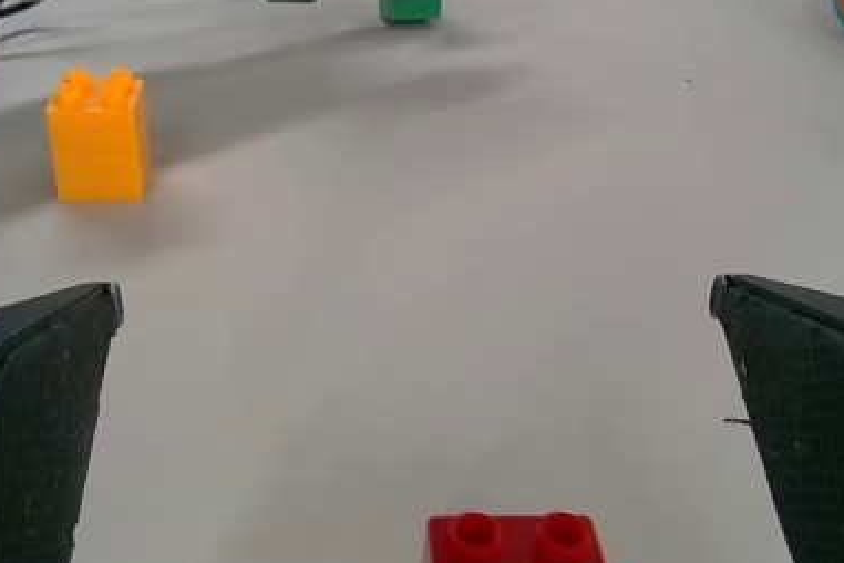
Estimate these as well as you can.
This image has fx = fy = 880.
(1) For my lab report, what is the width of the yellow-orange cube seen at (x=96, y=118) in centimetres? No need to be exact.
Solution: 3 centimeters, roughly.
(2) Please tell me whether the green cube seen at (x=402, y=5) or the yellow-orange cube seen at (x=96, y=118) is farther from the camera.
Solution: Looks like the green cube.
